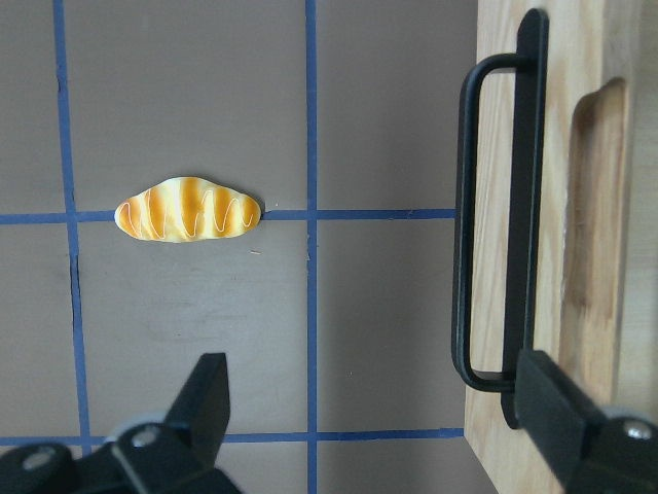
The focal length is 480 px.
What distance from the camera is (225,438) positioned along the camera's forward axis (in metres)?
0.512

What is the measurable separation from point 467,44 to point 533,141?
0.290 metres

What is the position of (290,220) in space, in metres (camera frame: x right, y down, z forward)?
(-0.043, -0.029, 0.492)

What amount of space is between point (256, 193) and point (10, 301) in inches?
10.91

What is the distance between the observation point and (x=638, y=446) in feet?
0.311

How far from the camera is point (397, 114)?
1.594ft

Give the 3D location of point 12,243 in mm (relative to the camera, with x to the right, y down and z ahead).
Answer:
(-326, -6, 486)

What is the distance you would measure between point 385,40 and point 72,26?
0.312 meters

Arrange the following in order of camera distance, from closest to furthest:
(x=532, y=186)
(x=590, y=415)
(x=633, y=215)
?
1. (x=590, y=415)
2. (x=633, y=215)
3. (x=532, y=186)

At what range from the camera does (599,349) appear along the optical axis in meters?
0.203

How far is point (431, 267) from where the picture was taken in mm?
499

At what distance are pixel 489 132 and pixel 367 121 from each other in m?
0.198

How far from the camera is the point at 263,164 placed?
0.486m

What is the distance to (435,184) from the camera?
49.2cm

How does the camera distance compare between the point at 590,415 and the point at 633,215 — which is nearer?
the point at 590,415

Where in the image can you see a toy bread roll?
[186, 212]

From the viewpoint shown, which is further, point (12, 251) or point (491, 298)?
point (12, 251)

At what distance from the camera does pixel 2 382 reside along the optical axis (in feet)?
1.631
